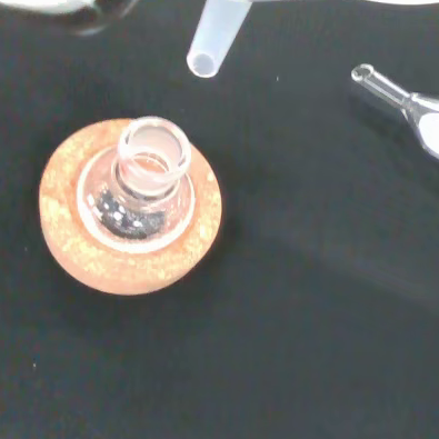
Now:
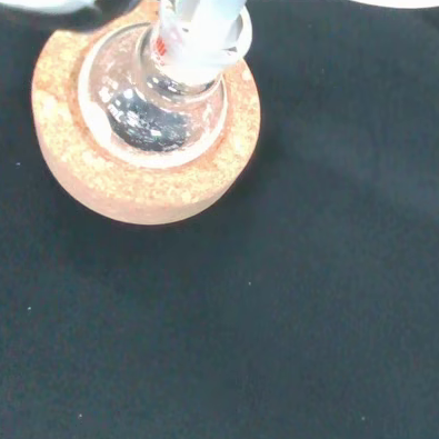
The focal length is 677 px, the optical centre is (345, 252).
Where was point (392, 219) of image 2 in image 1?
[333, 284]
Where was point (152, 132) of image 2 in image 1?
[135, 224]
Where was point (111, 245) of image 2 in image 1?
[101, 312]
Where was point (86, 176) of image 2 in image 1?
[82, 261]
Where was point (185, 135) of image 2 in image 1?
[162, 224]
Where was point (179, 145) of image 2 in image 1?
[157, 233]
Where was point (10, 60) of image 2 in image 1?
[21, 166]
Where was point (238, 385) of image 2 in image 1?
[204, 424]
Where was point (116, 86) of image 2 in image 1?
[107, 191]
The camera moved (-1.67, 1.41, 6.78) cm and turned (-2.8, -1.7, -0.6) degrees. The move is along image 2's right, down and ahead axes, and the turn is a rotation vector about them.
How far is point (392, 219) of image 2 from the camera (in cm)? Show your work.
In image 1: (333, 284)
Lens distortion: small
Without the rotation = (333, 284) rotated by (2.8, 1.7, 0.6) degrees = (353, 251)
Shift in x = 353 - 392 = -39 px
Pixels from centre = 353 - 345 = 8 px
Depth = (focal length * move right - pixels from centre * move ahead) / shift = (677 * (-1.67) - 8 * 6.78) / (-39) = (-1130.59 - 54.24) / (-39) = -1184.83 / (-39) = 30.4 cm
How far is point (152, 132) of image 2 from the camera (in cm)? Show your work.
In image 1: (135, 224)
Lens distortion: small
Without the rotation = (135, 224) rotated by (2.8, 1.7, 0.6) degrees = (157, 189)
Shift in y = 189 - 132 = 57 px
Pixels from centre = 189 - 252 = -63 px
Depth = (focal length * move down - pixels from centre * move ahead) / shift = (677 * 1.41 - (-63) * 6.78) / 57 = (954.57 - (-427.14)) / 57 = 1381.71 / 57 = 24.2 cm
